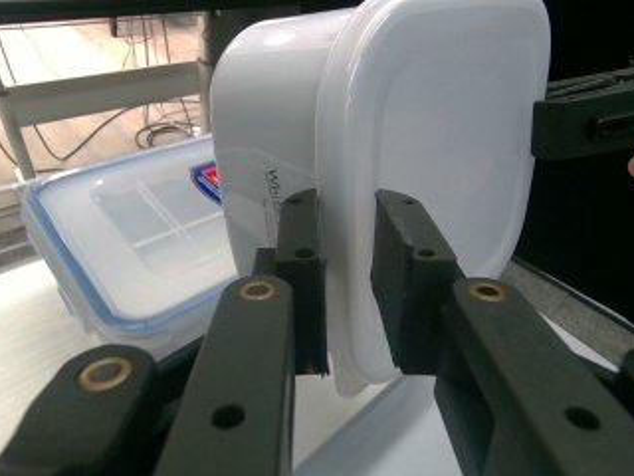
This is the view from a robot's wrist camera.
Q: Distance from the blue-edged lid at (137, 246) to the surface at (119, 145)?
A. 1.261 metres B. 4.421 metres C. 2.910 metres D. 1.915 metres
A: D
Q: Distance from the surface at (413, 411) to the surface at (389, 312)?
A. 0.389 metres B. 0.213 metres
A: A
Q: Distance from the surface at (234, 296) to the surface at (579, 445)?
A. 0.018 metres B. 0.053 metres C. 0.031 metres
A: B
